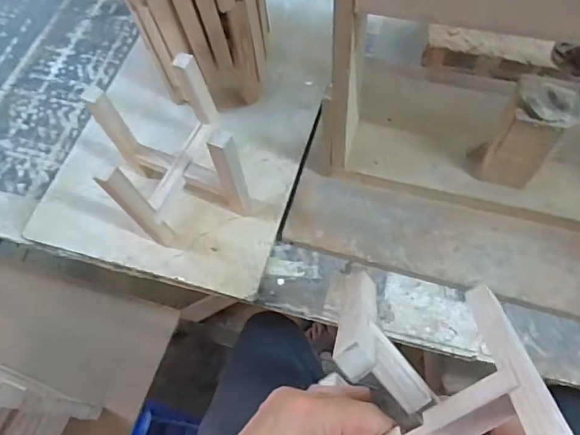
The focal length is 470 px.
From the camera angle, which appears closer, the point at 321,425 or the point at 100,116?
the point at 321,425

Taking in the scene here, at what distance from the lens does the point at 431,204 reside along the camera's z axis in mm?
544

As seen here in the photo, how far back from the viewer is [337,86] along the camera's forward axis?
0.43 m

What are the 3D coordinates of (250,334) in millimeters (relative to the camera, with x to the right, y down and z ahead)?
(-54, 162, 645)

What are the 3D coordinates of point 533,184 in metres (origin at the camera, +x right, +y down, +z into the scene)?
(0.273, -0.037, 0.519)

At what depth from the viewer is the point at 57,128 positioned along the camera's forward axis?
2.127ft

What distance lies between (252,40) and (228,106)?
111mm

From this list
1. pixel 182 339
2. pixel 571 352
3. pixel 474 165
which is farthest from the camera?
pixel 182 339

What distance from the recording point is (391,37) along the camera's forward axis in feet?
2.25

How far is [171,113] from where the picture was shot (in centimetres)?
63.6

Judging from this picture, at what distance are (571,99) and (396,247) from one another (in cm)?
22.4

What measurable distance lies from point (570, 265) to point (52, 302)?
734 millimetres

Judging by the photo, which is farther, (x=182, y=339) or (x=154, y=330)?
(x=182, y=339)

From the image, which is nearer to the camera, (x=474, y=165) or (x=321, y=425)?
(x=321, y=425)

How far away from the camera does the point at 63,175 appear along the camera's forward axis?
60.3 centimetres

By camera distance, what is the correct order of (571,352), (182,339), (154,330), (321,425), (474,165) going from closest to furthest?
(321,425), (571,352), (474,165), (154,330), (182,339)

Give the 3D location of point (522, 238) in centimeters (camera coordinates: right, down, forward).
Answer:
(26.0, 2.4, 52.0)

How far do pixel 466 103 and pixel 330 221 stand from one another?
0.761 feet

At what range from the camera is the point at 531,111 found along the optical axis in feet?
1.40

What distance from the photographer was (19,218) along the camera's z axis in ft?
1.92

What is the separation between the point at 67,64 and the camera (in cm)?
69.6

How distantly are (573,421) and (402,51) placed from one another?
53.4 cm

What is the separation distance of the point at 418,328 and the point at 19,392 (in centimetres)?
42.3
